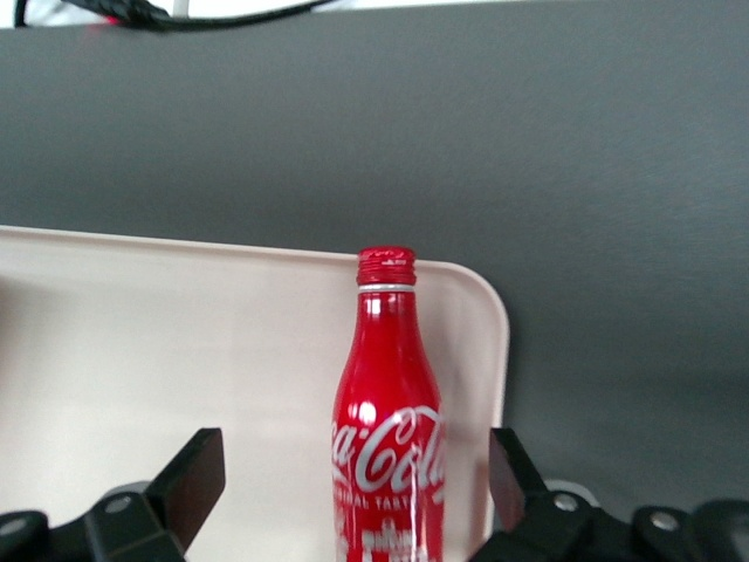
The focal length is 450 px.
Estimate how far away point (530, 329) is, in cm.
23.8
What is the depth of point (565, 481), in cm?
22.7
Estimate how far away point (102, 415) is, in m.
0.27
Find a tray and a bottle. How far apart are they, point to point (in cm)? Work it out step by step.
Tray: at (176, 351), depth: about 26.8 cm
Bottle: at (387, 397), depth: about 19.5 cm
Gap in the image plane: about 12.5 cm
Depth gap = 26.8 - 19.5 = 7.3 cm
Distance = sqrt(gap in the image plane^2 + depth gap^2) = sqrt(12.5^2 + 7.3^2) = 14.5 cm
